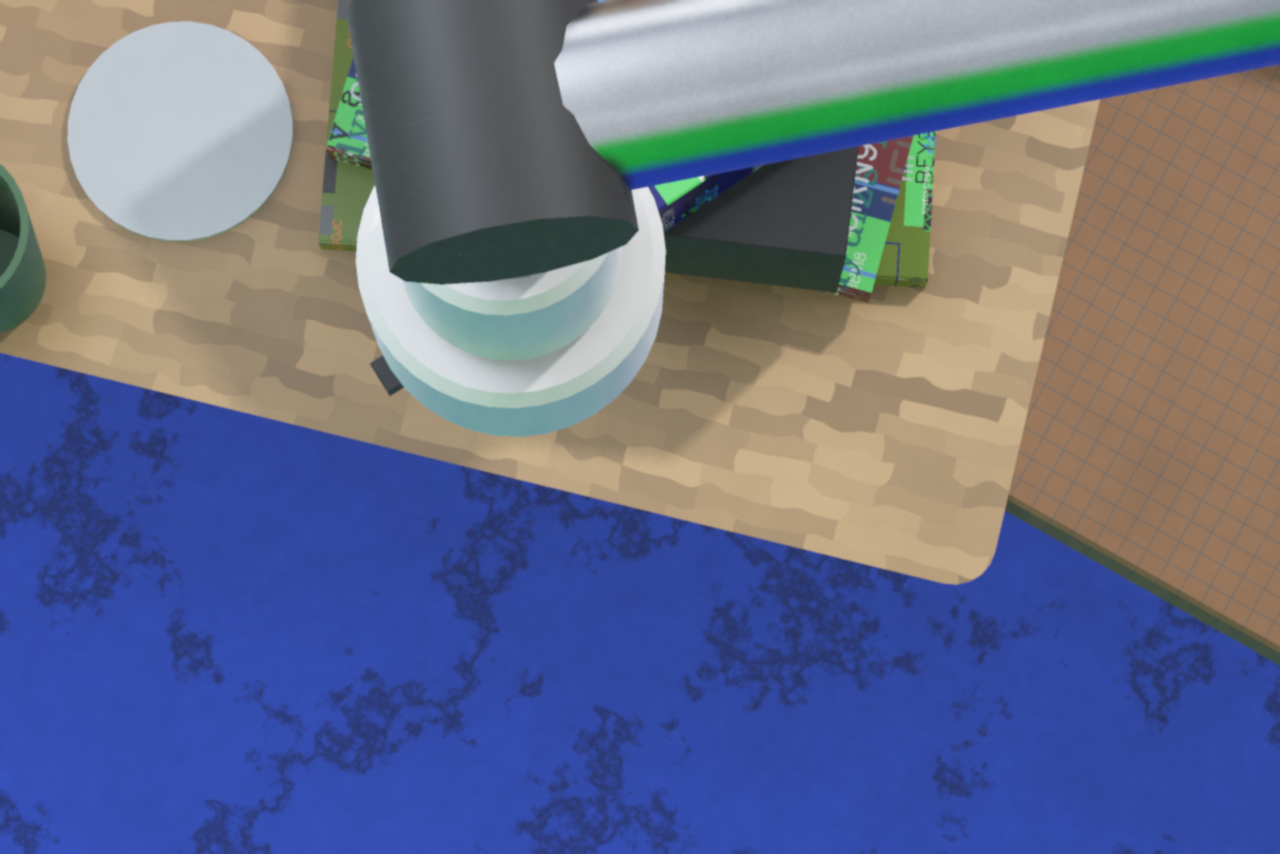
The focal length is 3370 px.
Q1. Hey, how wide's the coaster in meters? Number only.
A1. 0.09

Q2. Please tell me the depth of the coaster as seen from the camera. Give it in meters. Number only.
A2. 1.37

